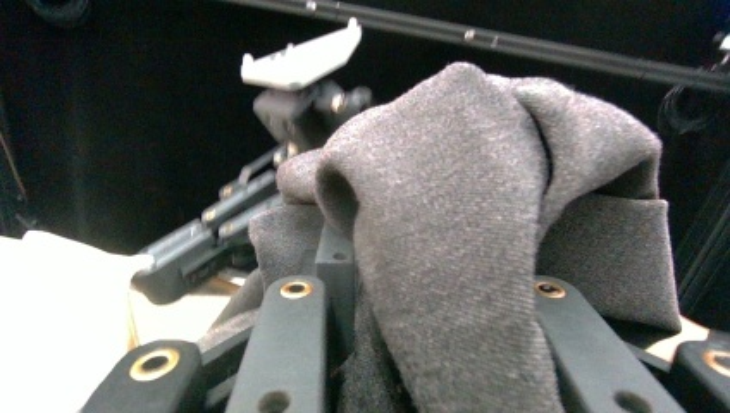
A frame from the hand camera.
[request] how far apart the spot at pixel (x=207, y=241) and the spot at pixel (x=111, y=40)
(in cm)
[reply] It's about 122.1 cm.
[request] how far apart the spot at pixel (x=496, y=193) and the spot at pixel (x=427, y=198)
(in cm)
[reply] It's about 1.2 cm.
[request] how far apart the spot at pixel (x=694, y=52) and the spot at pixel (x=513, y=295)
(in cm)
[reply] It's about 145.0 cm.
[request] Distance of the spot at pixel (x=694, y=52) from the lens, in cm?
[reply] The spot at pixel (x=694, y=52) sits about 107.4 cm away.
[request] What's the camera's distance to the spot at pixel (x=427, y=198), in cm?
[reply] 7.0 cm or so.
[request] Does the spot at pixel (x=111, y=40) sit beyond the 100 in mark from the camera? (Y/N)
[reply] N
